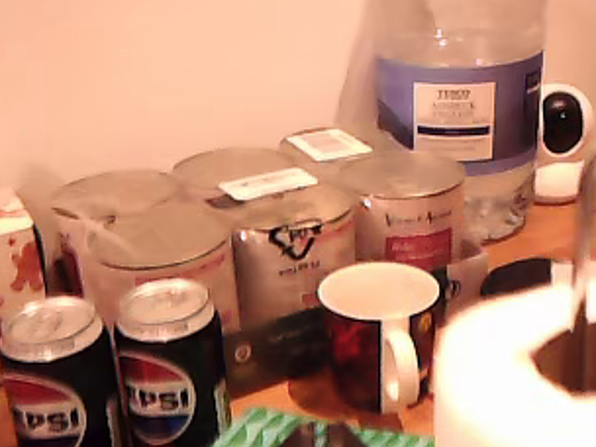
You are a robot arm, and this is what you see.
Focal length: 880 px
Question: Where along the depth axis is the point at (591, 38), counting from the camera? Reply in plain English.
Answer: I'd say 102.0cm.

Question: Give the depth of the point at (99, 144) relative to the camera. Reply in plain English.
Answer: Estimated at 75.2cm.

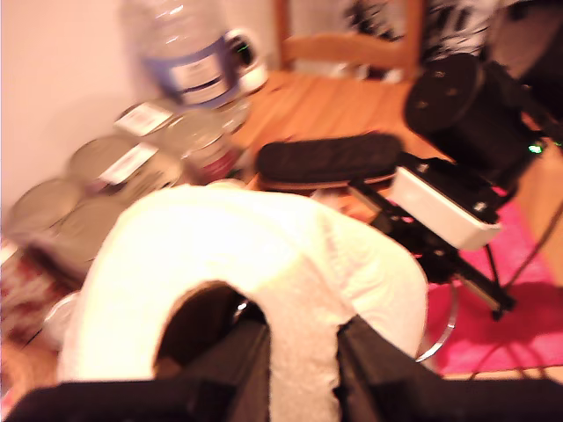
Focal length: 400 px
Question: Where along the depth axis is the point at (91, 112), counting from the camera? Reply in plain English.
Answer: I'd say 64.3cm.

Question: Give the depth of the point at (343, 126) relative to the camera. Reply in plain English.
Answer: Estimated at 72.1cm.

